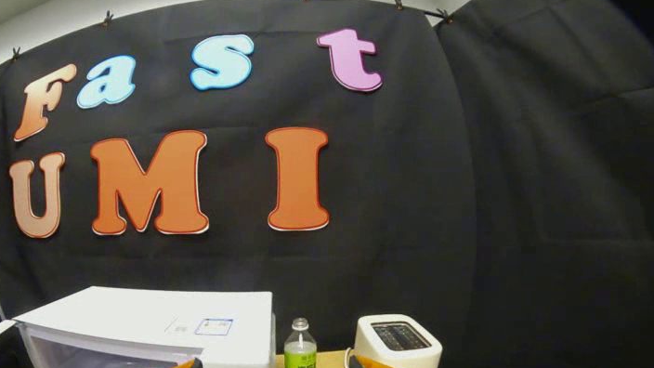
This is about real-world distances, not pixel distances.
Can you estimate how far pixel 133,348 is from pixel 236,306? 20.6 centimetres
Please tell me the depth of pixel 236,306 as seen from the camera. 44.4 centimetres
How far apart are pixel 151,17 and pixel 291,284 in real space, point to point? 117.1 centimetres
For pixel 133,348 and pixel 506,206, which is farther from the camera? pixel 506,206
